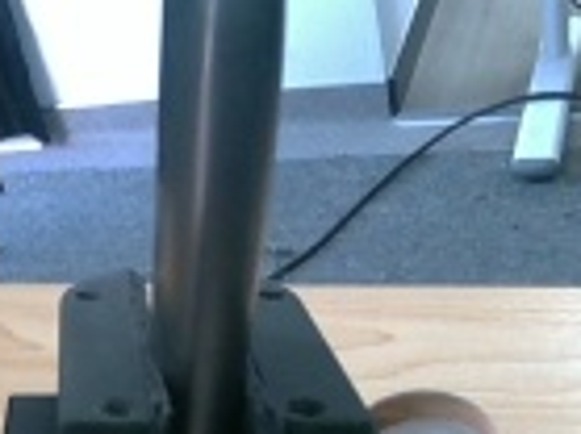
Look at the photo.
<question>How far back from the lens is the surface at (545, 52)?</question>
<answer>175.7 cm.</answer>
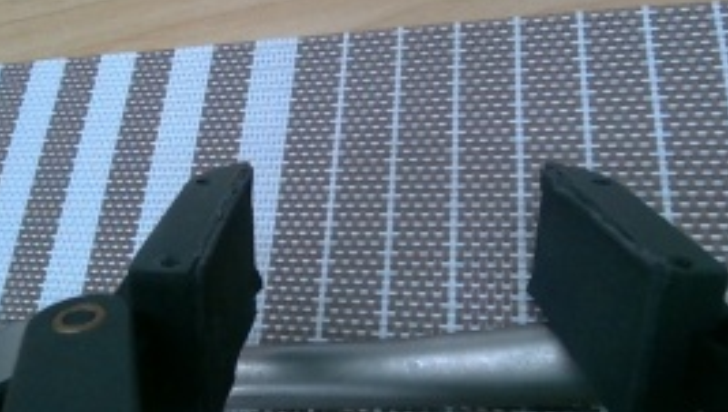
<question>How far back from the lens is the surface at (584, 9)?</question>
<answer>12.4 cm.</answer>
